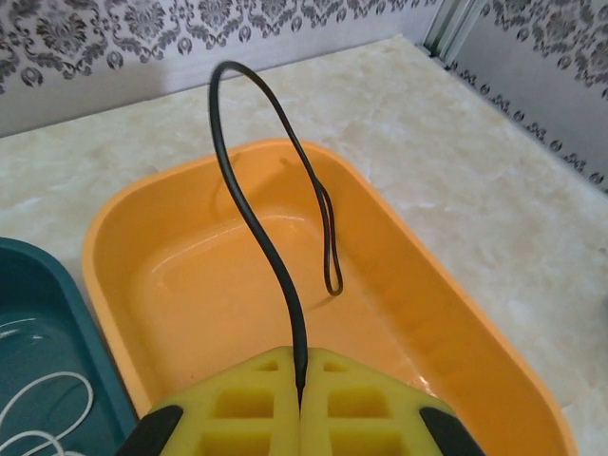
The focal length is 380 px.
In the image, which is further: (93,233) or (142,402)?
(93,233)

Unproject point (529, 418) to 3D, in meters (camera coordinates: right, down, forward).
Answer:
(0.114, 0.092, 0.182)

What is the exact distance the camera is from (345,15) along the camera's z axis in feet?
1.319

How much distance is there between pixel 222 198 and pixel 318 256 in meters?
0.079

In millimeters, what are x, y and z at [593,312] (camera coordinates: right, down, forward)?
(233, 64, 291)

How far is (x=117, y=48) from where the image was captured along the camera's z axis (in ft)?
0.946

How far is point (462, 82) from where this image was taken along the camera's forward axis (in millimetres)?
533

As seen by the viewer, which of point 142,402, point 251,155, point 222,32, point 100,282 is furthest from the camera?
point 222,32

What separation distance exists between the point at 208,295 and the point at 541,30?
18.89 inches

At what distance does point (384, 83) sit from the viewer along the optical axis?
0.413m

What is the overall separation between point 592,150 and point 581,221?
152 mm

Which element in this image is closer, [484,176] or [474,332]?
[474,332]

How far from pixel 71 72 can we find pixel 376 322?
0.290m

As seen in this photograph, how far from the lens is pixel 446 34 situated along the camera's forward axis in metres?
0.499

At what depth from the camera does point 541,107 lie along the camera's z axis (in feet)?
1.527

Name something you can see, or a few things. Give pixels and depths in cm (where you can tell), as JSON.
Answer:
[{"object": "thin black cable", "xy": [249, 223]}, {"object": "teal bin", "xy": [38, 313], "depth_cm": 20.7}, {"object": "orange bin", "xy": [195, 185], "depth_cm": 22.8}]

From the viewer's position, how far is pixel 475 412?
0.211m

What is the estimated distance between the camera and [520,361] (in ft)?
0.604
